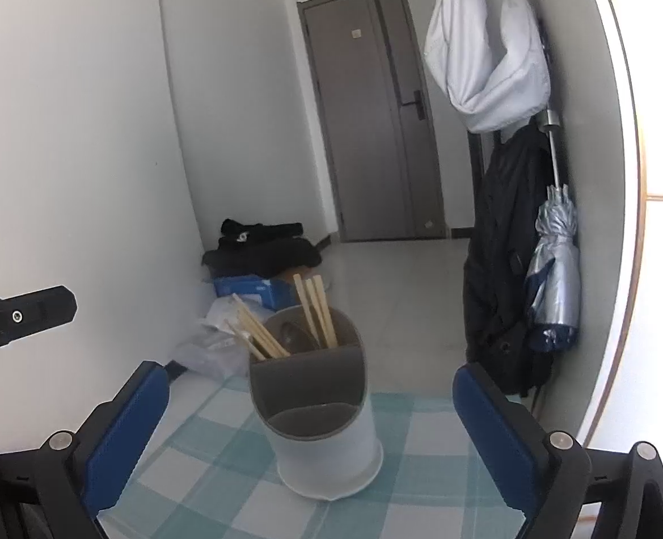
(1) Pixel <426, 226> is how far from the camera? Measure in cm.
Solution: 260.7
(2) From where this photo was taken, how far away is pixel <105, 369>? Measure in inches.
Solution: 39.8
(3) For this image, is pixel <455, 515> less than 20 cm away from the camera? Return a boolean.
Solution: False
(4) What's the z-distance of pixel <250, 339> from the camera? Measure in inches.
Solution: 13.2
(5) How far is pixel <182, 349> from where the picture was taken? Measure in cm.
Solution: 129.5
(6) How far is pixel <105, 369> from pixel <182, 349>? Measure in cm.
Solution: 34.4
